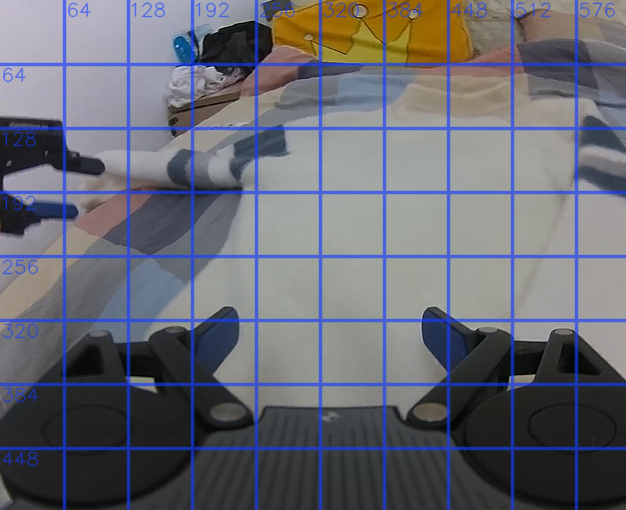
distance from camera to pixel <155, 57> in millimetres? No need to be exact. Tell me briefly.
About 1153 mm from the camera.
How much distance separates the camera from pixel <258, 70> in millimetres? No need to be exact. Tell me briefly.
923 mm from the camera.
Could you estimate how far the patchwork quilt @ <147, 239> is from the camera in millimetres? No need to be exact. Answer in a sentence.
I'd estimate 443 mm.
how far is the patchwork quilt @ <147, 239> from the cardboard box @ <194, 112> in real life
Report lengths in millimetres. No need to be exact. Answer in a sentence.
That's roughly 933 mm.
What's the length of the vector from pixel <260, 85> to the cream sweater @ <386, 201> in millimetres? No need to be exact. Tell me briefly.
Approximately 749 mm.
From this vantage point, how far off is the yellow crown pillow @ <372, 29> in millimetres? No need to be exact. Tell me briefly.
839 mm.
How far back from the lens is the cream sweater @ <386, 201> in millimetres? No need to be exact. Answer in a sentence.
That's 348 mm.
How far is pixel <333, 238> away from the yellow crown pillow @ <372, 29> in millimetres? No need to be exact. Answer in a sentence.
I'd say 832 mm.
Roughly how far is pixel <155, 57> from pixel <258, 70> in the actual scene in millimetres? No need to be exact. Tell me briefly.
About 602 mm.
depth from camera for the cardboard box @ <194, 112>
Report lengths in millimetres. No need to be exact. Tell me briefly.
Depth: 1186 mm.
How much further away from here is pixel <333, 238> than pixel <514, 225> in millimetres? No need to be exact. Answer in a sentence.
The gap is 67 mm.
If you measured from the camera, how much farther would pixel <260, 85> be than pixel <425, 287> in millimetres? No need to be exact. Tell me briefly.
Roughly 666 mm.
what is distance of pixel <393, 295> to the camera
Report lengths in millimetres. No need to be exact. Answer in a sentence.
Its depth is about 249 mm.
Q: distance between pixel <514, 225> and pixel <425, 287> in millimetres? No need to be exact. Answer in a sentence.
That's roughly 101 mm.
